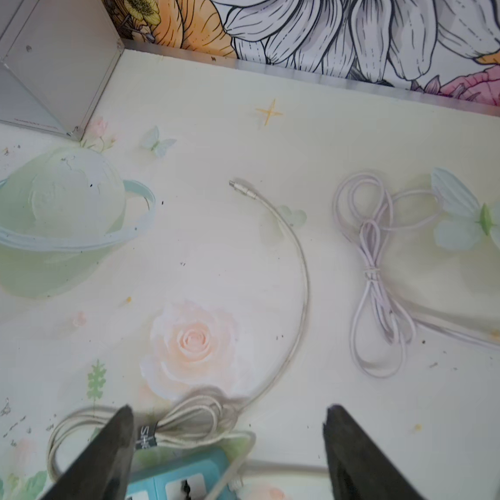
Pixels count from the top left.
Compared with the jaws, the silver case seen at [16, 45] is off to the left.
According to the wrist camera, the silver case sits relative to the claw's center line at 13.0 centimetres up.
Along the tool axis, the silver case sits beyond the tool tip by 28.6 centimetres.
